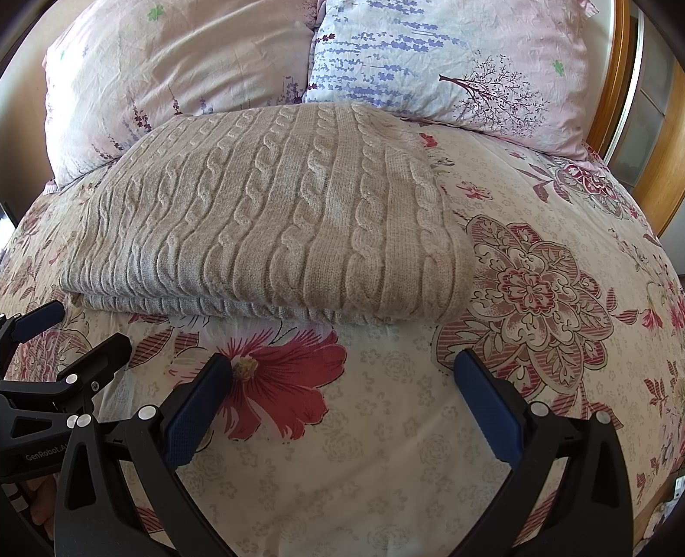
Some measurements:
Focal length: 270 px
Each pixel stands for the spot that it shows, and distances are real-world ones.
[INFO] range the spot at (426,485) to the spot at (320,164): 15.6 centimetres
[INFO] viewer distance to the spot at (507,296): 13.1 centimetres
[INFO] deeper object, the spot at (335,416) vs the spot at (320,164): the spot at (320,164)
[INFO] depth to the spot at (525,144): 25.5 centimetres
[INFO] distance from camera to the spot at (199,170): 12.8 centimetres
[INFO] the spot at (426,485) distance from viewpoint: 7.7 centimetres
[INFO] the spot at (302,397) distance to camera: 10.4 centimetres
